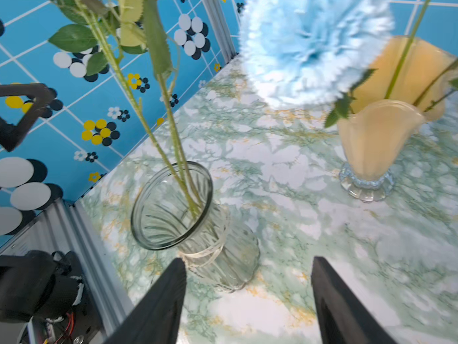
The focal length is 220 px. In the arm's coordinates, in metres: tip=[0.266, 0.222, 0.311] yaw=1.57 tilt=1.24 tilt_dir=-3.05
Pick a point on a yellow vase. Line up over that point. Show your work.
Yellow vase: pixel (375, 133)
Where the gripper would land: (301, 341)
Gap right in the image ≈ 0.127 m
Gap up in the image ≈ 0.160 m
Image right, in the arm's axes = (cos(yaw), sin(yaw)) = (cos(1.57), sin(1.57)) = (0.001, 1.000)
Image up, in the arm's axes = (-sin(yaw), cos(yaw)) = (-1.000, 0.001)
Move = gap right × image right + gap up × image up = 0.127 × (0.001, 1.000) + 0.160 × (-1.000, 0.001) = (-0.160, 0.127) m
Goal = tip + move = (0.266, 0.222) + (-0.160, 0.127) = (0.106, 0.349) m
Length of the move = √((-0.160)² + 0.127²) = 0.204 m
Lined up already (within 0.02 m)? 0.204 ≥ 0.02, so no
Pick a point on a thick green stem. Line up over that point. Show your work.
Thick green stem: pixel (404, 55)
Where the gripper would land: (301, 341)
Gap right in the image ≈ 0.185 m
Gap up in the image ≈ 0.241 m
Image right, in the arm's axes = (cos(yaw), sin(yaw)) = (cos(1.57), sin(1.57)) = (0.001, 1.000)
Image up, in the arm's axes = (-sin(yaw), cos(yaw)) = (-1.000, 0.001)
Move = gap right × image right + gap up × image up = 0.185 × (0.001, 1.000) + 0.241 × (-1.000, 0.001) = (-0.241, 0.185) m
Goal = tip + move = (0.266, 0.222) + (-0.241, 0.185) = (0.025, 0.407) m
Length of the move = √((-0.241)² + 0.185²) = 0.304 m
Lined up already (within 0.02 m)? 0.304 ≥ 0.02, so no
